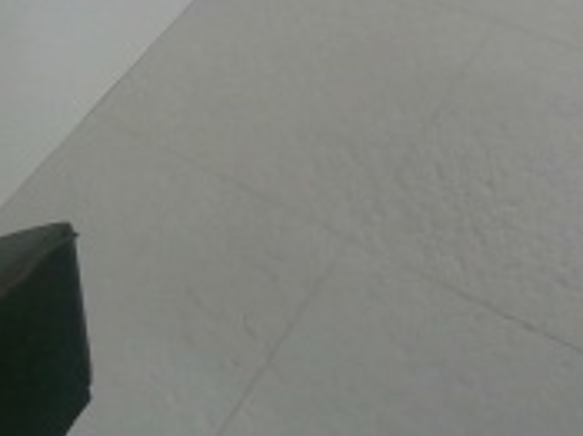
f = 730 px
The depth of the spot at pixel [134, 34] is 10.5 in.
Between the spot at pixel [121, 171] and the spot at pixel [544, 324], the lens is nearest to the spot at pixel [544, 324].
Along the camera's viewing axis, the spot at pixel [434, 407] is 7.0 in out.
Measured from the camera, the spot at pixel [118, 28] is 10.6 in away.
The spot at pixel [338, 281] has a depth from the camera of 7.9 in.
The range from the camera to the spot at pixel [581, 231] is 7.6 in.
